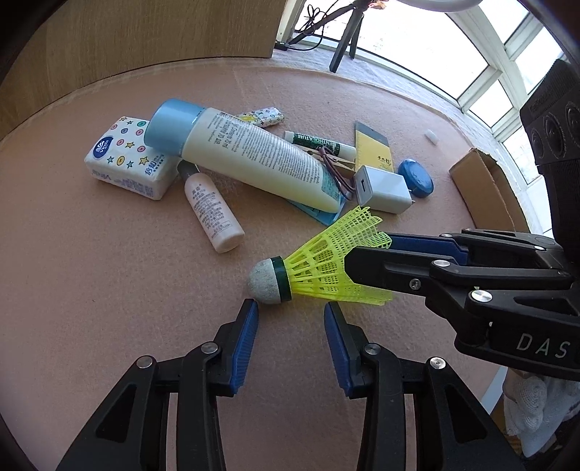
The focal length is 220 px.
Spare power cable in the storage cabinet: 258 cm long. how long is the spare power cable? The spare power cable is 258 cm long.
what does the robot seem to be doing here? It looks like it's about to pick up the yellow-green shuttlecock.
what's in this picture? A black gripper is over a wooden table near a yellow-green mesh shuttlecock, with bottles, a star-patterned white box and other small items behind it.
The white charger at (382, 188) is further than the white lotion bottle at (254, 159) by how much, in m? approx. 0.04 metres
